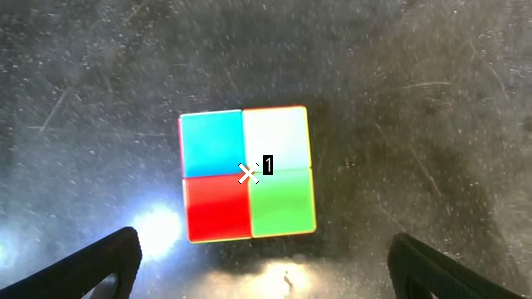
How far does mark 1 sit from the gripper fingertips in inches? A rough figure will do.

Approximately 1 inch.

